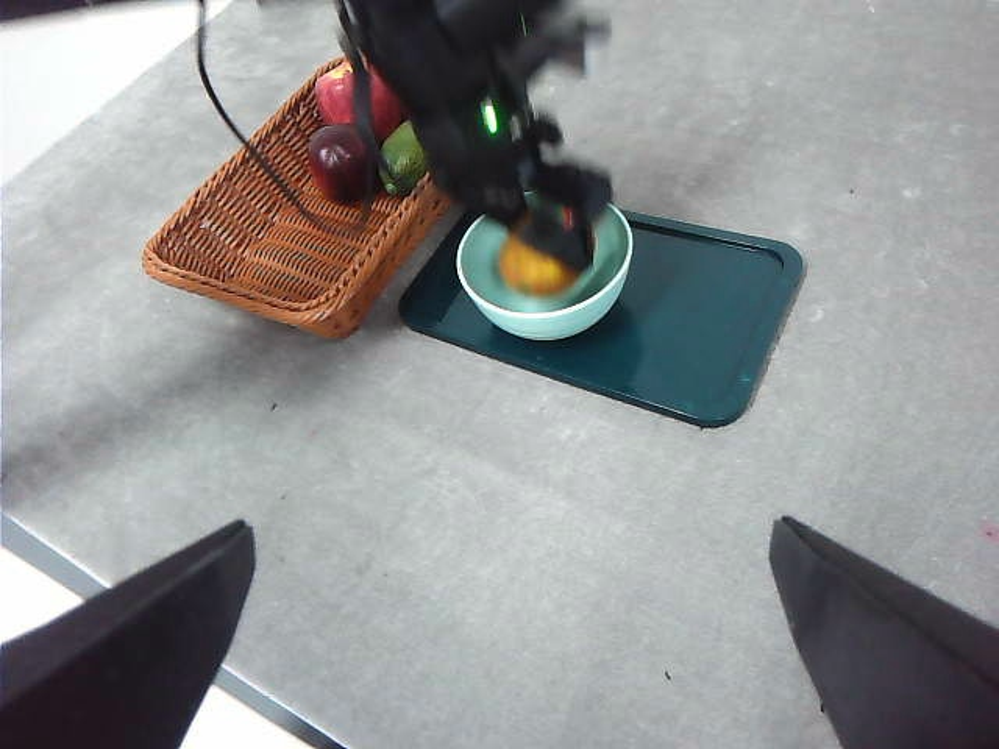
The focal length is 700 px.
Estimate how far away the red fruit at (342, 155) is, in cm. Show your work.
True size ≈ 6.1 cm
Endpoints: (342, 125), (342, 202)
Apparent size = 202 − 125 = 77 px
Depth = focal length × true size / apparent size = 700 × 6.1 / 77 = 55.5 cm
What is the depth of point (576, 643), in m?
0.38
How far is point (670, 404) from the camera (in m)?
0.45
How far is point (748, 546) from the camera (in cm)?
39.3
